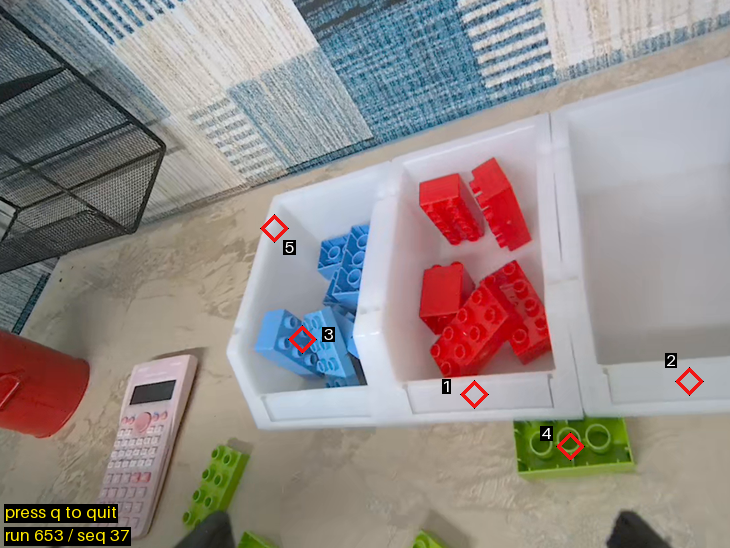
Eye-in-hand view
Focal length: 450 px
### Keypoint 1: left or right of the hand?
Right, no doubt.

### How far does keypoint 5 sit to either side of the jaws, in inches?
From here, 4.8 inches left.

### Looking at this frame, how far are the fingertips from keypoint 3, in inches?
About 11.0 inches.

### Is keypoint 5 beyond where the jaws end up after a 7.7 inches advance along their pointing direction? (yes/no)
Yes

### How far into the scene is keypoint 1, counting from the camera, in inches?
Maybe 10.8 inches.

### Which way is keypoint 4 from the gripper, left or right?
I'd say right.

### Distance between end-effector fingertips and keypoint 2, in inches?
About 7.6 inches straight-line.

